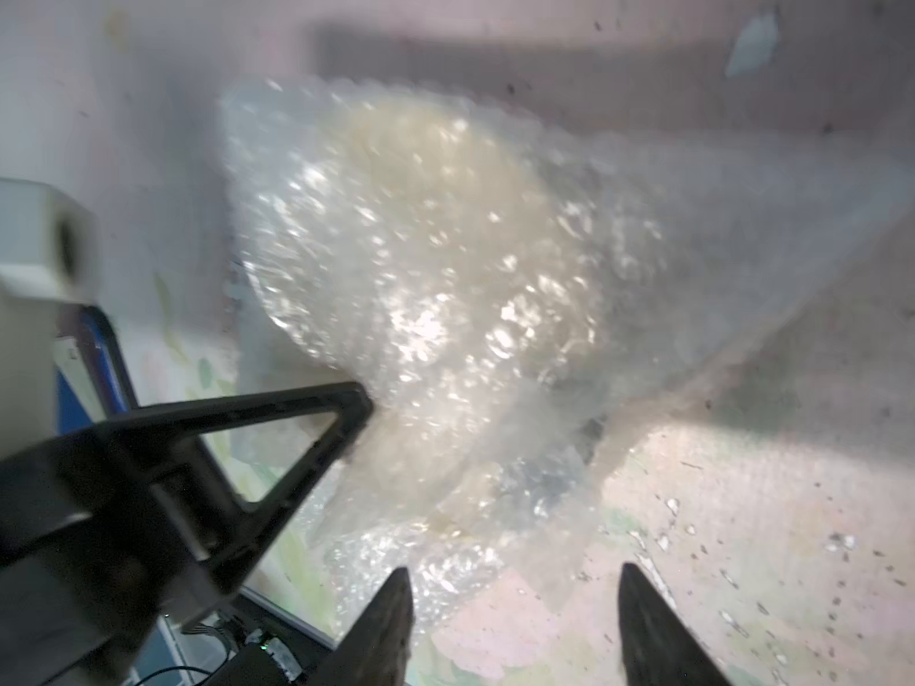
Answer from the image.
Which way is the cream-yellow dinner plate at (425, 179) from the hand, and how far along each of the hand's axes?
left 2 cm; up 8 cm; forward 6 cm
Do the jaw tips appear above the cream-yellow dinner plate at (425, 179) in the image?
no
